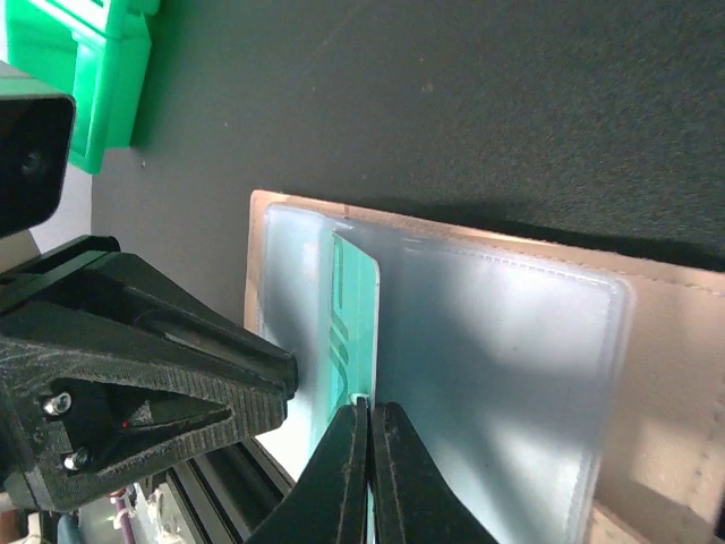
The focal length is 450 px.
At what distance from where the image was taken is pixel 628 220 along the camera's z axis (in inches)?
3.08

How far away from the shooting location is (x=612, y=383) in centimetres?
7.7

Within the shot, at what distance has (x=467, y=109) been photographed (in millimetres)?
105

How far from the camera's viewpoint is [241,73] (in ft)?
0.658

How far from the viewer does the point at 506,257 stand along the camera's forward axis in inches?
3.64

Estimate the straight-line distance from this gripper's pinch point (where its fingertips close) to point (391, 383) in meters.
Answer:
0.027

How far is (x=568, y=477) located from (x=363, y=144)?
0.101 metres

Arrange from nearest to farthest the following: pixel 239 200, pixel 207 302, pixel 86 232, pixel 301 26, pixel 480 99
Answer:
pixel 480 99, pixel 301 26, pixel 239 200, pixel 207 302, pixel 86 232

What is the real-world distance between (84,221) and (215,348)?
21.91 inches

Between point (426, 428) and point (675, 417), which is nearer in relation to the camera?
point (675, 417)

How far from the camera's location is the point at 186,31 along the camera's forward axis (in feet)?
0.844

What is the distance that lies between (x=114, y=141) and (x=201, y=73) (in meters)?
0.156

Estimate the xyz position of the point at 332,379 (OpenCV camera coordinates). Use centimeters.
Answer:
(-0.7, 3.1, 12.9)

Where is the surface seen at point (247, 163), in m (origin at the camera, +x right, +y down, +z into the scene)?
(-0.049, -0.049, 0.197)

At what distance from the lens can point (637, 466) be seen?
0.074 m

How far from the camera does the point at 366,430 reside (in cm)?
8.1

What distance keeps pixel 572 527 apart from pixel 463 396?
0.032 metres

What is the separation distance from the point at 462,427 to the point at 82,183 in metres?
0.626

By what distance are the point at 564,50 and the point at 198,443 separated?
14.0 centimetres

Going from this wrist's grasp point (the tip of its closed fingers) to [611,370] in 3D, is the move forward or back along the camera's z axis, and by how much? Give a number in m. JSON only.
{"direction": "back", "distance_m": 0.019}

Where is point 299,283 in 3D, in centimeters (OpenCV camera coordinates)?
(-2.0, 0.4, 15.2)

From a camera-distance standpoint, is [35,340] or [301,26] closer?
[35,340]

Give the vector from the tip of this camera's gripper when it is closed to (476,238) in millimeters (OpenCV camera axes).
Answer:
(24, -41, 3)

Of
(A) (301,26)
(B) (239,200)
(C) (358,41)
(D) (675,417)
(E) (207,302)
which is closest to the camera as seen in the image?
(D) (675,417)

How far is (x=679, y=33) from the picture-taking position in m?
0.072

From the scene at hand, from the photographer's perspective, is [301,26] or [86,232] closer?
[301,26]

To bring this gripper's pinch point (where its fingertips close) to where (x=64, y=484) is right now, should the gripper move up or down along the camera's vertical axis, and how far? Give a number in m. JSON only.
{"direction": "down", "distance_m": 0.029}
